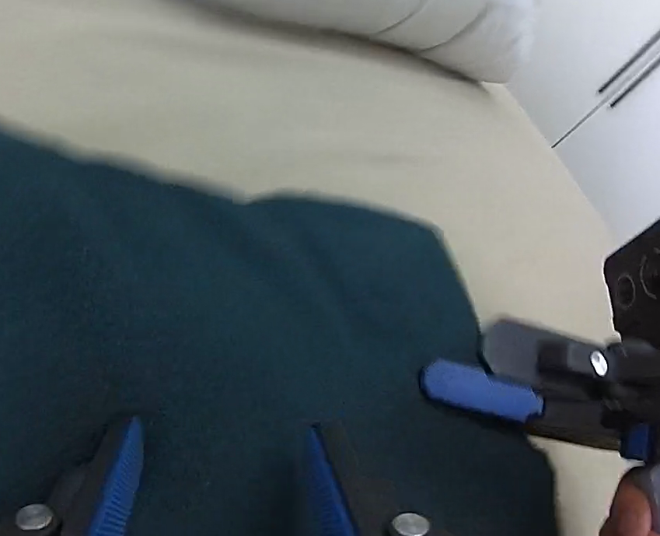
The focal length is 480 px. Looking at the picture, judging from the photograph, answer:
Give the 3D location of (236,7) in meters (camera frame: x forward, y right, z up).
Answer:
(0.309, -0.058, 0.193)

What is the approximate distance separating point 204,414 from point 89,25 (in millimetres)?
235

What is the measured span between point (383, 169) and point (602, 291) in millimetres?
439

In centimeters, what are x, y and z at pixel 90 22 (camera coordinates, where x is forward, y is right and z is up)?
(23.0, -13.2, 15.1)

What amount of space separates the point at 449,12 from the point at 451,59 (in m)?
0.119

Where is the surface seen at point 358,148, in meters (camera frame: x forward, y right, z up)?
(0.313, 0.021, 0.079)

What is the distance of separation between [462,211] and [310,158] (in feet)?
0.515

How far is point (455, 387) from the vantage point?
180 mm

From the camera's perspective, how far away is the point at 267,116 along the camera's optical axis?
0.269 m

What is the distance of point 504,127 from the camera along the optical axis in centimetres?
66.0

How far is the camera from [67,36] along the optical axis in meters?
0.209

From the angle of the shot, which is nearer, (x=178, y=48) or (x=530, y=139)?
(x=178, y=48)

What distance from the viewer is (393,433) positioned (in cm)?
16.0

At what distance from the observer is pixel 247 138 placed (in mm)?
246

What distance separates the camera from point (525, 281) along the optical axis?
1.289 feet

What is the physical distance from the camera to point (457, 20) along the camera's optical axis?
17.10 inches

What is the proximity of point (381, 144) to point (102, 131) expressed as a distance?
0.682 feet

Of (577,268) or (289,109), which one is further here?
(577,268)

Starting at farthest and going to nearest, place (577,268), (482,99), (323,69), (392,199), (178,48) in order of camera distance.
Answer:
(482,99) > (577,268) > (323,69) > (392,199) > (178,48)

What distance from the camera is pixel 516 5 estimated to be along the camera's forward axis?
467 millimetres

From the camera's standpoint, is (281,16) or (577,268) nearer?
(281,16)

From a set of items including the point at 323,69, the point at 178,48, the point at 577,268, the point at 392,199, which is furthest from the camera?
the point at 577,268

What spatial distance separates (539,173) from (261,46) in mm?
495
